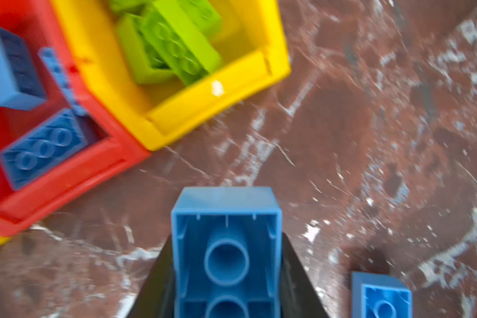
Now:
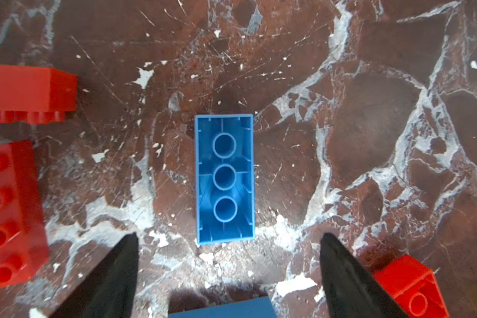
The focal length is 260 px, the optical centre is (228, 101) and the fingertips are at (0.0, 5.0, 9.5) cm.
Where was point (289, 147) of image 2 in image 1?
[435, 311]
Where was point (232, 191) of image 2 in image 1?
out of view
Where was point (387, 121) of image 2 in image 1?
out of view
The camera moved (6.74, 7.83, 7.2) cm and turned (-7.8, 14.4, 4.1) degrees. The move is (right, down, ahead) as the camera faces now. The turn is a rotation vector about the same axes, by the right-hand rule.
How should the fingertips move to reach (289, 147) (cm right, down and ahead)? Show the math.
In image 1: (435, 311)
Lens distortion: small, but non-square pixels can throw off triangulation
Depth ≈ 17.1 cm
Right of the camera = (x - centre x) * depth / focal length = (289 - 228) * 17.1 / 260 = 4.0 cm
Down from the camera = (y - centre y) * depth / focal length = (147 - 101) * 17.1 / 260 = 3.0 cm
Offset = (right, down, depth) - fingertips = (4.0, 3.0, 17.1) - (0.0, 5.0, 9.5) = (4.0, -2.0, 7.6) cm
Is that point where the fingertips would close? no
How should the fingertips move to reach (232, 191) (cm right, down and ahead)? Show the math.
In image 1: out of view, so can't triangulate
Depth ≈ 14.4 cm
Right of the camera ≈ 0.2 cm
Down from the camera ≈ 4.7 cm
Offset = (right, down, depth) - fingertips = (0.2, 4.7, 14.4) - (0.0, 5.0, 9.5) = (0.2, -0.3, 4.9) cm
Is that point where the fingertips would close? no
